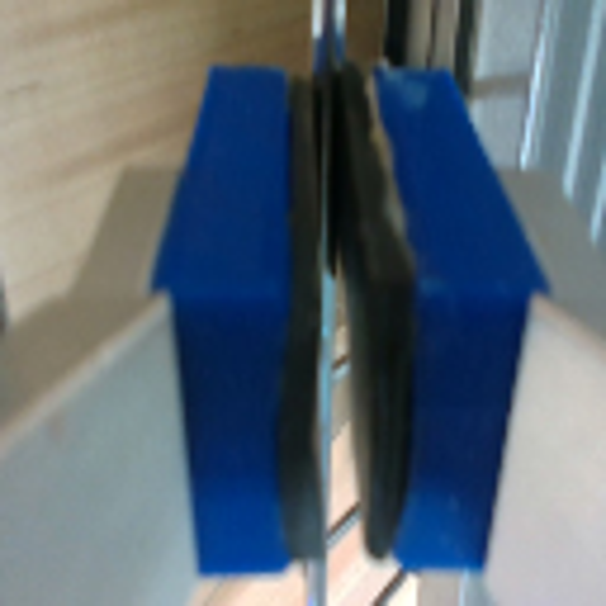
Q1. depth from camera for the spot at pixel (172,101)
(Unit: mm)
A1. 160 mm

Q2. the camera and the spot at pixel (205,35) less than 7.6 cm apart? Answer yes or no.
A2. No

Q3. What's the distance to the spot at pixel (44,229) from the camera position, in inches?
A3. 5.7 in

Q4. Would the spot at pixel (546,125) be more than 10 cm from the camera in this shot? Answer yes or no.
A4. Yes

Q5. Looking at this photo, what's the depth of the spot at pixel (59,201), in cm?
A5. 14.5 cm

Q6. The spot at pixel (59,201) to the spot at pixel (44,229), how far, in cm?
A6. 0.6 cm

